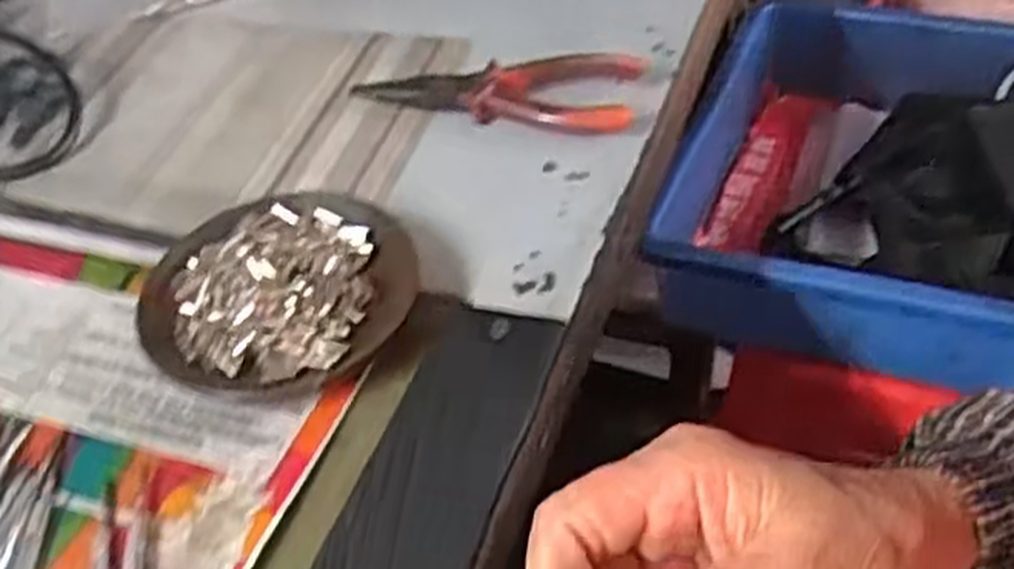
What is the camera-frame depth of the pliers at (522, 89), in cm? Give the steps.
Edges: (362, 83), (637, 81)
Physical size parallel to the image plane ~ 14.1 cm
Size in pixels = sqrt((637 - 362)**2 + (83 - 81)**2) = 275 px
Focal length ~ 1010 px
Distance = focal length * physical size / size in pixels = 1010 * 14.1 / 275 = 51.8 cm
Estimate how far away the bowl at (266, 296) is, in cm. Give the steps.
Edges: (138, 296), (417, 296)
Physical size parallel to the image plane ~ 11.7 cm
Size in pixels = 417 - 138 = 279 px
Distance = focal length * physical size / size in pixels = 1010 * 11.7 / 279 = 42.4 cm
